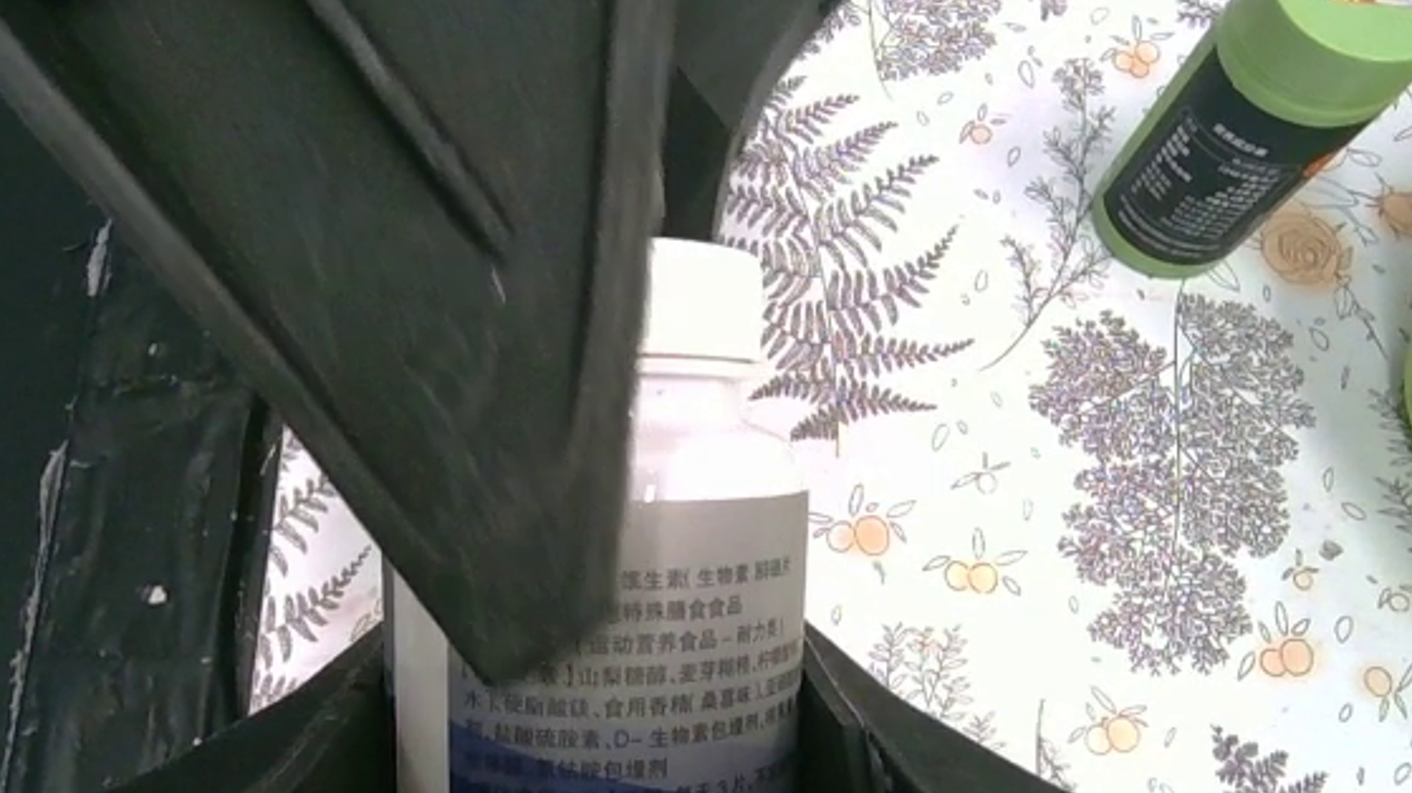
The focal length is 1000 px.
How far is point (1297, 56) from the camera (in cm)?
24.2
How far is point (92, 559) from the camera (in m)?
0.330
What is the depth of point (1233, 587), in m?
0.306
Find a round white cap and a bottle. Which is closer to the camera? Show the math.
Round white cap: pixel (703, 296), depth: about 10.2 cm
Bottle: pixel (1304, 59), depth: about 24.2 cm
Comparison: 10.2 < 24.2
Answer: round white cap
